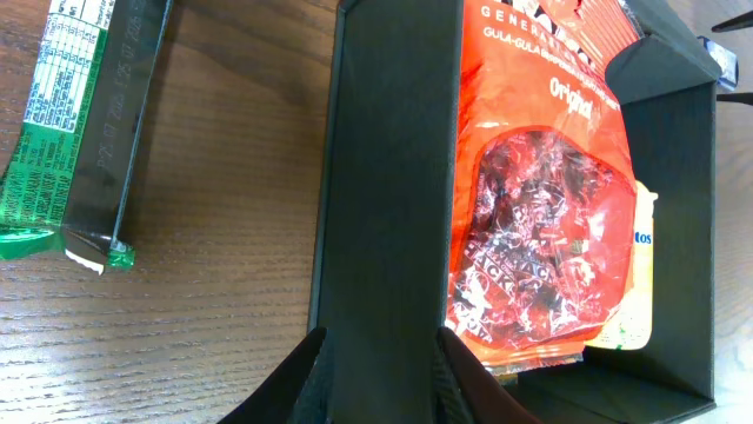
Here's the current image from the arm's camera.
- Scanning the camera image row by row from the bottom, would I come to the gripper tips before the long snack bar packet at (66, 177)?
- Yes.
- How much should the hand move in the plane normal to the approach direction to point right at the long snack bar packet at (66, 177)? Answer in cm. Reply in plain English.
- You'd move 9.0 centimetres to the left and 3.3 centimetres up.
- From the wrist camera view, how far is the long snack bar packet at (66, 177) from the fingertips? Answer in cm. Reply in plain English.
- Looks like 10.1 centimetres.
